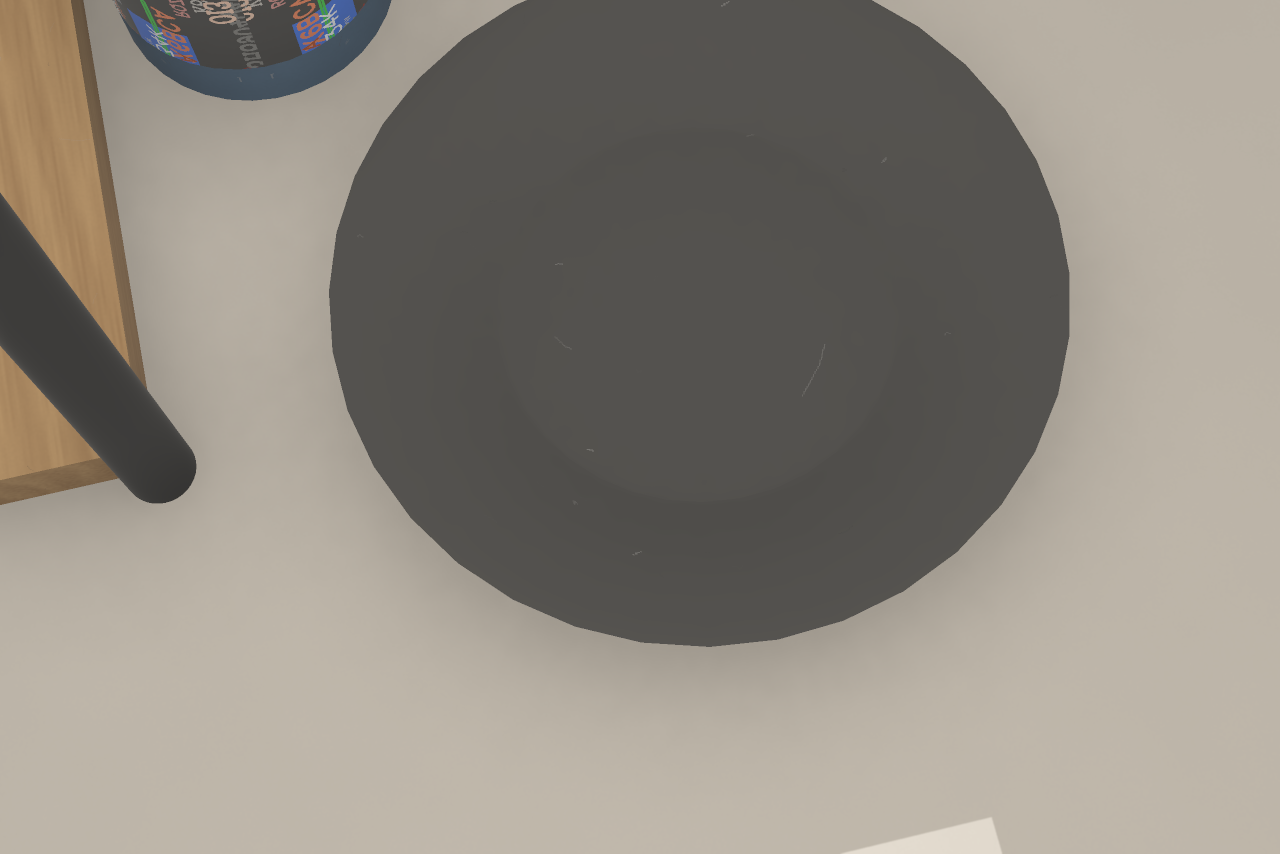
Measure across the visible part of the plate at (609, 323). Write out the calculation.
True span ≈ 15.7 cm
Endpoints: (331, 323), (1069, 323)
Span in pixels = 1069 - 331 = 738 px
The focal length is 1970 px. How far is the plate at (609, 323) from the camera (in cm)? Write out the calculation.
Distance = focal length * true span / span in pixels = 1970 * 15.7 / 738 = 41.9 cm
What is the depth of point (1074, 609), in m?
0.42
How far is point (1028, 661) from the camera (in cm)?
41.5
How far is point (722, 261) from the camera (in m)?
0.44
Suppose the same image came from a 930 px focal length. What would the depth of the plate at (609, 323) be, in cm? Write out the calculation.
Distance = focal length * true span / span in pixels = 930 * 15.7 / 738 = 19.8 cm
